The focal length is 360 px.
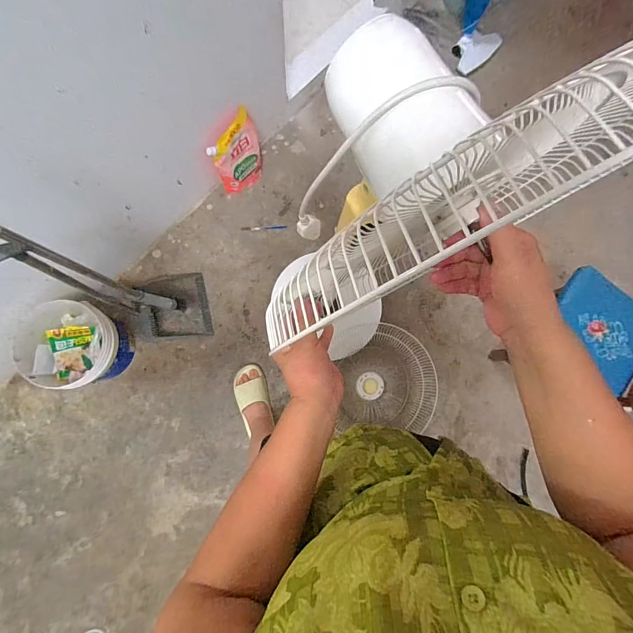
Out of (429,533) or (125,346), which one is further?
(125,346)

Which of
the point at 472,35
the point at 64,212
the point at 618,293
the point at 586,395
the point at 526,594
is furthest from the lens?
the point at 472,35

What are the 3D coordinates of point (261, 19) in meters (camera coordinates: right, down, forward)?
(-0.157, -0.845, 1.009)

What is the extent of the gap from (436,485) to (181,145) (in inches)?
45.71

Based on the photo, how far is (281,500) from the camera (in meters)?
0.327

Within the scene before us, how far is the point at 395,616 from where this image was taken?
0.190 m

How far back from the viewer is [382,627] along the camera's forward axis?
0.183 m

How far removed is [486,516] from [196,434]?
1090mm

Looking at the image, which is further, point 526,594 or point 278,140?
point 278,140

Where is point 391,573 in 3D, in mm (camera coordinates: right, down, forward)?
(44, 151, 208)

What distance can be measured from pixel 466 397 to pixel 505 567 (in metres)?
1.102

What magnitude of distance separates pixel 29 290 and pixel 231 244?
602 millimetres

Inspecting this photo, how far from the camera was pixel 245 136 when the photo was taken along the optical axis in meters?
1.157

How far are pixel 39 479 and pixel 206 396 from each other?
1.837 feet

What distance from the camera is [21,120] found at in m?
0.756

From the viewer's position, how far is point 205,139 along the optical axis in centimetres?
114.3

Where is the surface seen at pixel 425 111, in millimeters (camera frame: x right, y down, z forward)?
(98, -184, 319)

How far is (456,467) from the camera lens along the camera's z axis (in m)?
0.389

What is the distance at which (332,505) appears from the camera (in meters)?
0.370

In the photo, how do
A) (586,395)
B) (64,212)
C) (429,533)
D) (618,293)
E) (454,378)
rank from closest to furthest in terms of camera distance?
(429,533)
(586,395)
(64,212)
(618,293)
(454,378)

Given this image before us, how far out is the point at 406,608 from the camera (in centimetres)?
19.5

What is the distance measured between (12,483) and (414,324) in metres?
1.406

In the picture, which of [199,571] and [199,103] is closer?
[199,571]
